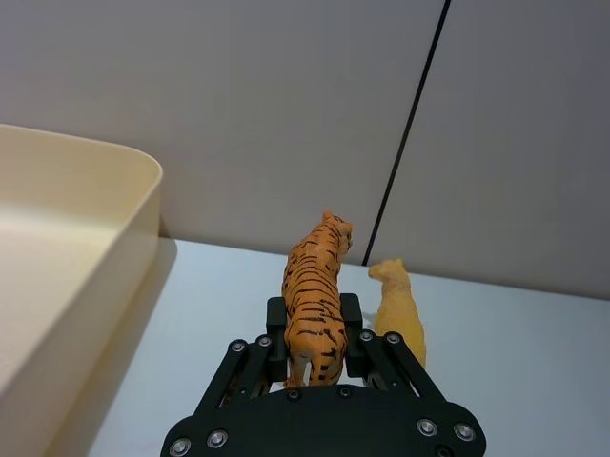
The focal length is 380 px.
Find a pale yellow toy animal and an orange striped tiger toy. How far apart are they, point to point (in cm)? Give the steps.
Pale yellow toy animal: at (399, 309), depth ~ 22.7 cm
Orange striped tiger toy: at (315, 286), depth ~ 15.9 cm
Gap in the image plane ~ 5.9 cm
Depth gap = 22.7 - 15.9 = 6.8 cm
Distance = sqrt(gap in the image plane**2 + depth gap**2) = sqrt(5.9**2 + 6.8**2) = 9.0 cm
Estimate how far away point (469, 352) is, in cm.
28.4
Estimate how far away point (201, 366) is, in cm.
23.3
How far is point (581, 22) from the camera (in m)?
0.242
